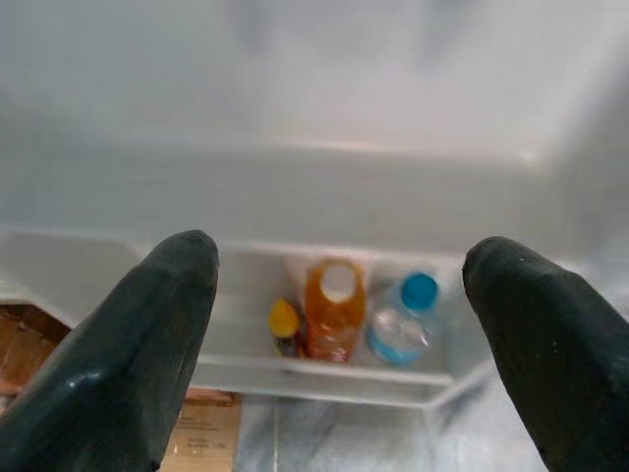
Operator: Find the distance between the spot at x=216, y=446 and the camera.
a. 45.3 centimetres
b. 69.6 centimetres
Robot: b
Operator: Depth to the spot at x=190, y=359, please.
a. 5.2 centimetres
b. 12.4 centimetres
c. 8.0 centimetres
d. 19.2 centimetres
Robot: c
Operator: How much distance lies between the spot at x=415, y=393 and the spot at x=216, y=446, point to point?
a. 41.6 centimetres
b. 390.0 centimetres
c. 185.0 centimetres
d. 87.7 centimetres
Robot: a
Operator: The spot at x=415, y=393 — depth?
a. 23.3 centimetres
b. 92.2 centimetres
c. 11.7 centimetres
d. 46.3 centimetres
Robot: d
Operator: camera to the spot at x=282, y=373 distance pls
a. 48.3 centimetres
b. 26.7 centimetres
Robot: a
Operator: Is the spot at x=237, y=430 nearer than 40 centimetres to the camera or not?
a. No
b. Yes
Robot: a
